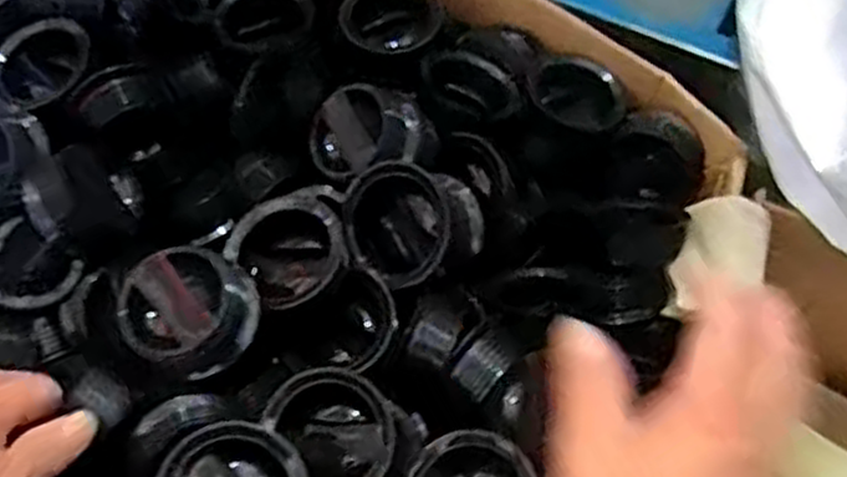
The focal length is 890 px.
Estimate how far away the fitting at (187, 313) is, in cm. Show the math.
Edge pixels: (115, 313), (261, 313)
True span: about 7.5 cm
Apparent span = 261 - 115 = 146 px
Depth = focal length * true span / apparent span = 890 * 7.5 / 146 = 45.7 cm
